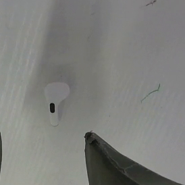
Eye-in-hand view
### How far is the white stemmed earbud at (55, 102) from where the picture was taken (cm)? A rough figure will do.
It's roughly 18 cm from the lens.

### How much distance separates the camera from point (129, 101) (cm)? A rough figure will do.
Estimated at 19 cm.

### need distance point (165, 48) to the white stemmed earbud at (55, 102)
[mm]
It comes to 79 mm.

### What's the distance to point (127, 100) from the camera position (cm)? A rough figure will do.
Maybe 19 cm.

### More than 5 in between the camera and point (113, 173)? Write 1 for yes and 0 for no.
0

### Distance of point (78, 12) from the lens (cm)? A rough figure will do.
I'd say 16 cm.

